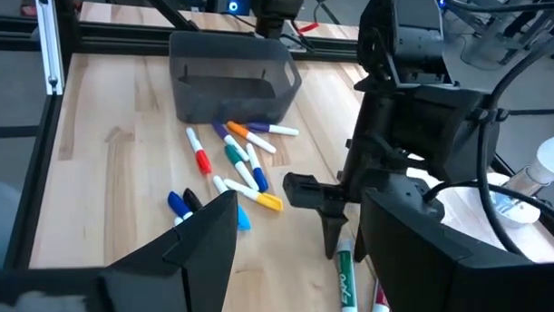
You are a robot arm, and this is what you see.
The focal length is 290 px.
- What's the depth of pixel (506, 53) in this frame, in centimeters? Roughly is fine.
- 313 cm
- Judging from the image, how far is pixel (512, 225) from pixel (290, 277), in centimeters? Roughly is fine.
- 38 cm
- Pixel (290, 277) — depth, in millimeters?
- 342 mm
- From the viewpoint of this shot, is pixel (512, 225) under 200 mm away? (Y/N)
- N
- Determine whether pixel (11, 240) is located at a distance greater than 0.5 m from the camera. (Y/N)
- N
